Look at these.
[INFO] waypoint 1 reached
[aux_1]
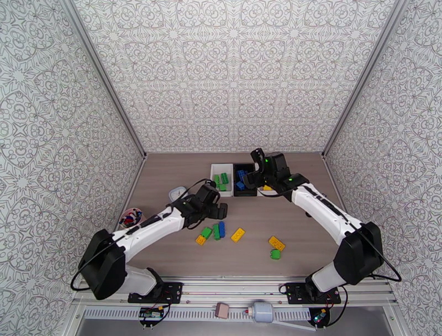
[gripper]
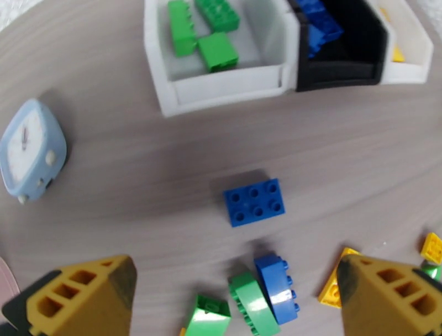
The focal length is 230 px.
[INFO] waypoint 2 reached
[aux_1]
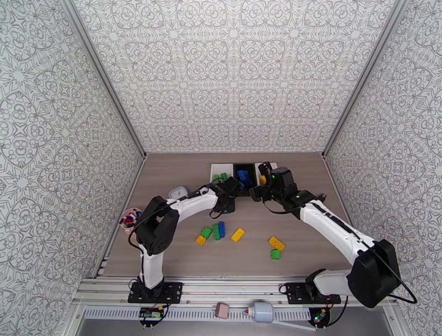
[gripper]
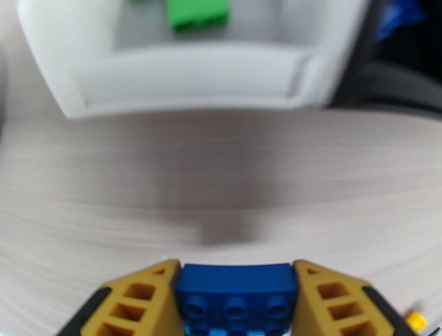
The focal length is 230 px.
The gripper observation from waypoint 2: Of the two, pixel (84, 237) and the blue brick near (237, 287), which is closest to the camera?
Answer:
the blue brick near (237, 287)
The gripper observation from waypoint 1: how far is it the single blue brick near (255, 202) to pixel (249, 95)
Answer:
9.0 cm
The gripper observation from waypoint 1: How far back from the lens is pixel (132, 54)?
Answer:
22.1 cm
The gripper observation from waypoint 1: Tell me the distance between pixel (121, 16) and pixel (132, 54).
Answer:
7.9 cm
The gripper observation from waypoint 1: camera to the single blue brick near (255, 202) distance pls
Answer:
19.0 cm
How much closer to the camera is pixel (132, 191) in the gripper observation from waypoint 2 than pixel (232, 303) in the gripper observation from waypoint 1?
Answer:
6.7 cm
